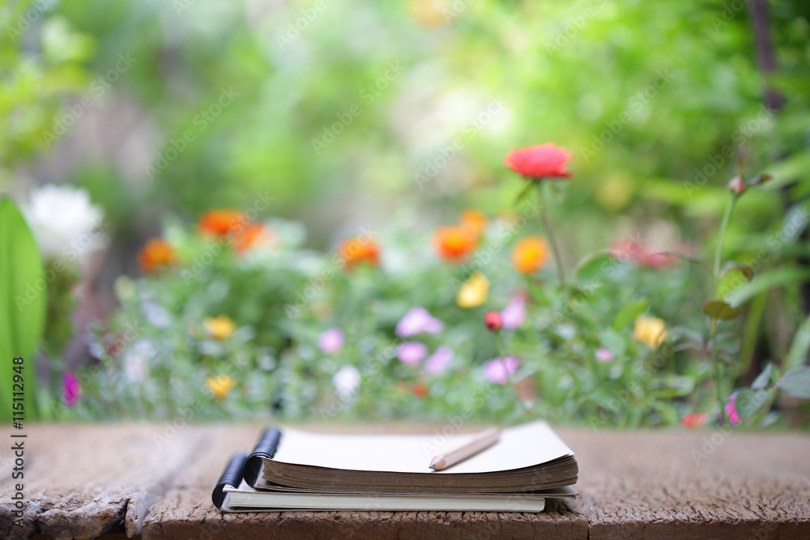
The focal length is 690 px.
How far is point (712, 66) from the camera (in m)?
1.00
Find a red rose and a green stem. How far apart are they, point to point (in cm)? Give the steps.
Red rose: pixel (539, 161), depth ≈ 68.9 cm
Green stem: pixel (551, 234), depth ≈ 74.9 cm
Gap in the image plane ≈ 7.3 cm
Depth gap = 74.9 - 68.9 = 6.0 cm
Distance = √(gap in the image plane² + depth gap²) = √(7.3² + 6.0²) = 9.4 cm
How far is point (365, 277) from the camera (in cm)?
112.2
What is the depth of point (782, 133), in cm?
89.7
